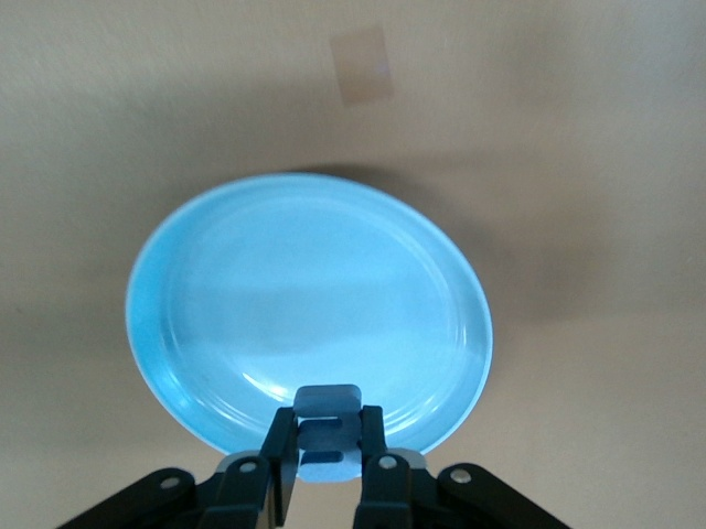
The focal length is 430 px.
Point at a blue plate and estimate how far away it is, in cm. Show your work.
Pixel: (280, 283)
Opposite edges: (127, 312), (489, 312)
Apparent size = 489 - 127 = 362 px
Real size ≈ 18.9 cm
Depth = focal length · real size / apparent size = 430 · 18.9 / 362 = 22.5 cm
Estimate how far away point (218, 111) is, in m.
0.204
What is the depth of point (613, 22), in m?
0.178
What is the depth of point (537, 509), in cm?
9.6
